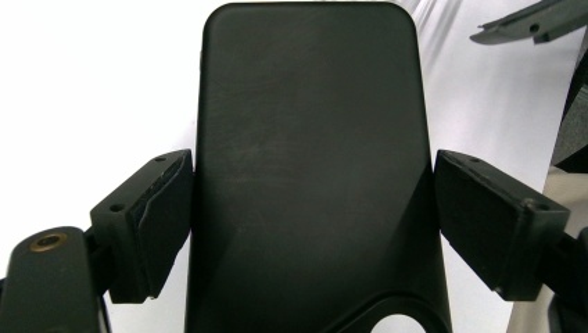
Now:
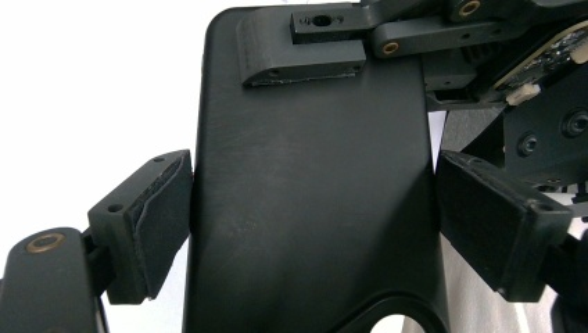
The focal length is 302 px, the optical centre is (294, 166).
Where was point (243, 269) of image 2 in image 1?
moved
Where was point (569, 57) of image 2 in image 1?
out of view
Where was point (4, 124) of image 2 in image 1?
[174, 107]
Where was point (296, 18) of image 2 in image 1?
moved
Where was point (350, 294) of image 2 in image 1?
moved
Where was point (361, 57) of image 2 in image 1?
moved
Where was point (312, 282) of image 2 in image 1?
moved
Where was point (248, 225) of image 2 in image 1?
moved
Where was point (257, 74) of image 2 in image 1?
moved
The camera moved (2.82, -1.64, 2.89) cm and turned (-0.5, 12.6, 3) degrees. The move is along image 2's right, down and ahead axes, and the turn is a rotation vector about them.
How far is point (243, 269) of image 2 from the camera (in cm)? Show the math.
Same point in image 1: it moved, so can't triangulate
Estimated depth: about 7.9 cm
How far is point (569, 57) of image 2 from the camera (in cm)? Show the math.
Same point in image 1: out of view, so can't triangulate
Estimated depth: about 10.2 cm
